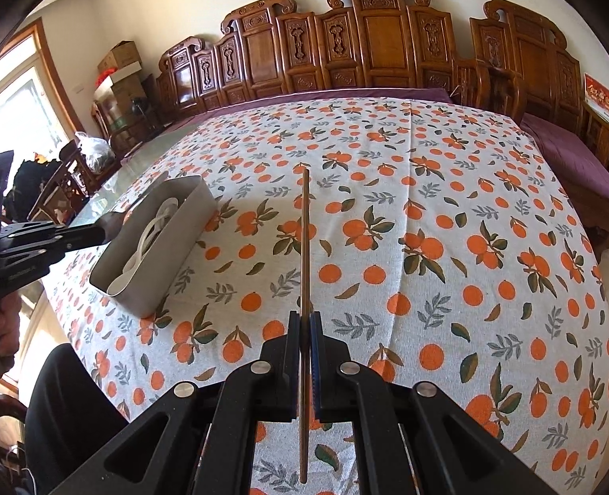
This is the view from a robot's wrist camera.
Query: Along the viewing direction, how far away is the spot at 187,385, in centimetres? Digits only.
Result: 6.4
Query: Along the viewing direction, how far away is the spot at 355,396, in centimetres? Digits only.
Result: 6.8
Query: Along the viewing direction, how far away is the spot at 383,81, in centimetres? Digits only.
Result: 98.6
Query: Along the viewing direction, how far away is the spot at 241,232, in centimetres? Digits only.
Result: 30.0
